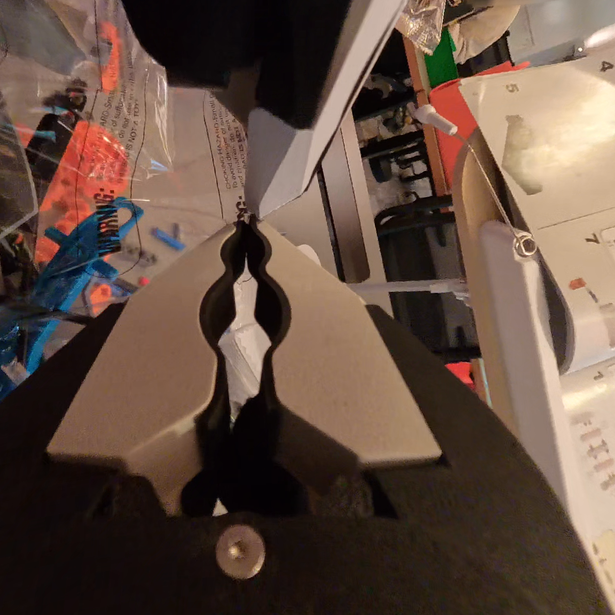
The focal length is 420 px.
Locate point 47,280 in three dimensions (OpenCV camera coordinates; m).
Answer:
(-0.100, -0.011, 0.145)

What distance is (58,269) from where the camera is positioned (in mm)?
147

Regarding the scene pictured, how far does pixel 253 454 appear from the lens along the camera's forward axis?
284 mm

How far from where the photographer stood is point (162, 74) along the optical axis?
0.249m

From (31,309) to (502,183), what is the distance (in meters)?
0.248

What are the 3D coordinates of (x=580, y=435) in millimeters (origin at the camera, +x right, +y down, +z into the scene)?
(145, 67, 264)

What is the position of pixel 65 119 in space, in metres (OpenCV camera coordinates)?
(-0.118, -0.092, 0.179)

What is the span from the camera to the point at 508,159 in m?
0.240

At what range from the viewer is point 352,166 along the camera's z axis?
57.4 centimetres

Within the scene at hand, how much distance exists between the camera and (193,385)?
74 mm

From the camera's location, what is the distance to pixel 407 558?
5.5cm

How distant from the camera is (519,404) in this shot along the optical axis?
258 mm

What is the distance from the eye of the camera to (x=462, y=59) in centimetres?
209.8
